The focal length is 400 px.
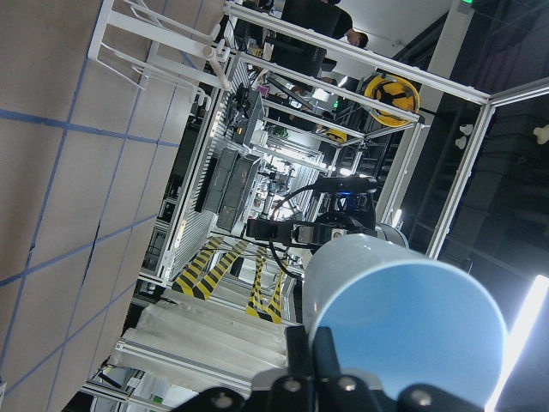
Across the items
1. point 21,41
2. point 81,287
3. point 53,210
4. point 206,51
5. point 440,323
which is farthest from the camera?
point 81,287

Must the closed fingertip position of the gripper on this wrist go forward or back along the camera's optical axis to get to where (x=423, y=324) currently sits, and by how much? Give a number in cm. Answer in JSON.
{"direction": "forward", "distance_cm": 4.3}

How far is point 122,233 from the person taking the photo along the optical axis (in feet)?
3.36

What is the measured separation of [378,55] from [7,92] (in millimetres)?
1041

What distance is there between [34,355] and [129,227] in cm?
39.8

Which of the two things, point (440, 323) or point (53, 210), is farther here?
point (53, 210)

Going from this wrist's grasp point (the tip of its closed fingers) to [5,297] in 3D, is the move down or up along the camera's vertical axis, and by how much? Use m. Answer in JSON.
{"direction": "down", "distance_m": 0.076}

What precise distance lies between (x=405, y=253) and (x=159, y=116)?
945 mm

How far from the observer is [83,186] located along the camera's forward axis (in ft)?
2.36

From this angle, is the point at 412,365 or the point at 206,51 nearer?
the point at 412,365

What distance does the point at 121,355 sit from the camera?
1609mm

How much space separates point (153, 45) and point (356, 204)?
546 millimetres

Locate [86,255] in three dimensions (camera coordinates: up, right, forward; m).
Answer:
(-0.101, -0.403, 0.840)

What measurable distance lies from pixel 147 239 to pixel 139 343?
0.53 metres

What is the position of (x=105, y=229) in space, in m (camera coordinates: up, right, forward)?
(-0.050, -0.389, 0.905)

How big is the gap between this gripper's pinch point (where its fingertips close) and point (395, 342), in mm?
69

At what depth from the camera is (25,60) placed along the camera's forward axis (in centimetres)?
45.9

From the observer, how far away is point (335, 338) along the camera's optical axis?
0.685ft

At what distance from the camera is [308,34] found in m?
1.22

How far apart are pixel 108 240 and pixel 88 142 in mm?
336

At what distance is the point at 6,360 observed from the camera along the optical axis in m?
0.65

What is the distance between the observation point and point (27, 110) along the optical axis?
49.3 cm

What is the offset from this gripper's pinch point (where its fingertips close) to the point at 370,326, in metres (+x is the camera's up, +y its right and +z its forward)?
(-0.007, 0.038, 0.054)

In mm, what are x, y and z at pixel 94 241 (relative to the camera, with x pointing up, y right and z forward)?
(-74, -397, 867)

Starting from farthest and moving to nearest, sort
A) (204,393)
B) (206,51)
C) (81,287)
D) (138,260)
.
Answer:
1. (138,260)
2. (81,287)
3. (206,51)
4. (204,393)

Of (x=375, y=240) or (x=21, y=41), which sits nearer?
(x=375, y=240)

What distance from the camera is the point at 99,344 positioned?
1162 millimetres
